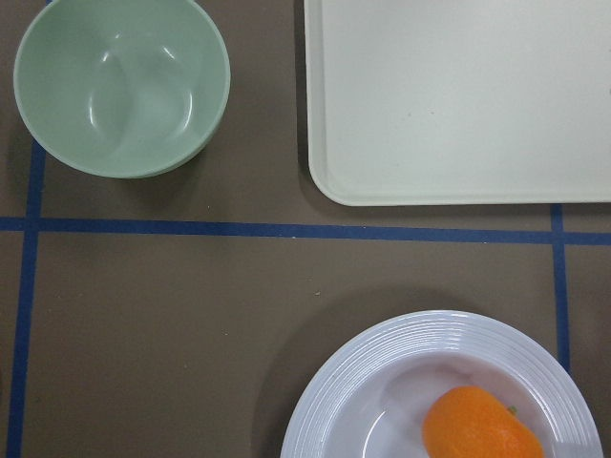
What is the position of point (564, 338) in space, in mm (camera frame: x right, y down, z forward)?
(202, 84, 344)

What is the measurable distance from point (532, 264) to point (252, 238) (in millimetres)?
220

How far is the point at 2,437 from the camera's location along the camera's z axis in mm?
307

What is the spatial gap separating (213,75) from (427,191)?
7.07 inches

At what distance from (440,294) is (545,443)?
4.87 inches

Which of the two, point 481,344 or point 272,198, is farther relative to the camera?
point 272,198

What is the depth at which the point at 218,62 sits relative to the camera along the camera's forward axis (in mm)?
293

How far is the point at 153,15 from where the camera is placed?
0.307 m

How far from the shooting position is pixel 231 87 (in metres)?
0.346

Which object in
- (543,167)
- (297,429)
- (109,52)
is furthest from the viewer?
(543,167)

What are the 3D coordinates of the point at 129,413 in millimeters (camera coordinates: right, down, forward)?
(-126, 130, 315)

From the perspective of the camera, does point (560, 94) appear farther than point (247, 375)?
Yes

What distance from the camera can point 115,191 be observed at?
13.03 inches

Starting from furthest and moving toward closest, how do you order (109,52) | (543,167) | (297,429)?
(543,167) → (109,52) → (297,429)

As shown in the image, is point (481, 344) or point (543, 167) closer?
point (481, 344)

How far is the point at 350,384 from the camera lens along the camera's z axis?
11.63 inches

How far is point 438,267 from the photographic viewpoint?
343 millimetres

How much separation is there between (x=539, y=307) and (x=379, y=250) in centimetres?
13.4

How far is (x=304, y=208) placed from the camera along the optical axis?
1.116ft

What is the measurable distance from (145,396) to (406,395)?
18.7 cm

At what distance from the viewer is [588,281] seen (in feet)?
1.151

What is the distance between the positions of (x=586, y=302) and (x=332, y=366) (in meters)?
0.214

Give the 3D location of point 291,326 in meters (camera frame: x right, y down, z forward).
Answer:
(-0.010, 0.071, 0.330)
